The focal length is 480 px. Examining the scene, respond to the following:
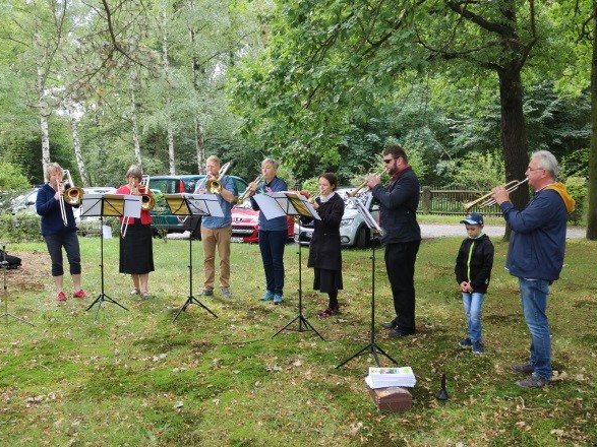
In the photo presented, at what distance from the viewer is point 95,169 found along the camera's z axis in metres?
29.2

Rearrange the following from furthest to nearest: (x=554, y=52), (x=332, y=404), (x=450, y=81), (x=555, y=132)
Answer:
(x=555, y=132)
(x=450, y=81)
(x=554, y=52)
(x=332, y=404)

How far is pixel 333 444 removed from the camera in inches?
137

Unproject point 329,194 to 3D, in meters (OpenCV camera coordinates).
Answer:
(0.39, -0.37, 6.13)

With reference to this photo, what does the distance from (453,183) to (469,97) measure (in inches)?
490

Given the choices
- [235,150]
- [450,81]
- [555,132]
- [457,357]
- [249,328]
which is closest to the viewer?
[457,357]

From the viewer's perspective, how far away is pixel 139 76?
8325mm

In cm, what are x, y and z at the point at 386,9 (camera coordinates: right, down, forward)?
(125, -302, 684)

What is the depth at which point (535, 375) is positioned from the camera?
14.4ft

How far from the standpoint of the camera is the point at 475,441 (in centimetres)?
353

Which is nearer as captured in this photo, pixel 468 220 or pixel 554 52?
pixel 468 220

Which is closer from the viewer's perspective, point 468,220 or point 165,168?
point 468,220

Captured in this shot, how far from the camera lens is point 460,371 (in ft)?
15.4

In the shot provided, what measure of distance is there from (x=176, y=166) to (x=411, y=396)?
1059 inches

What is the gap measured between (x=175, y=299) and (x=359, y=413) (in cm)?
416

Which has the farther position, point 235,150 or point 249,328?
point 235,150

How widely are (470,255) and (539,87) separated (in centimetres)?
2249

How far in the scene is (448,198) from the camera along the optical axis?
24583 mm

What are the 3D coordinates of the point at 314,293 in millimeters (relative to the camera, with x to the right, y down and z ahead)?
(263, 1131, 7856)

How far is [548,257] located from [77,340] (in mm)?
4964

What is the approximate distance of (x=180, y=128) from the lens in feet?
84.6

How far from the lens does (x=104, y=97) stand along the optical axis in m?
8.15

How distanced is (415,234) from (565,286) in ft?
14.9
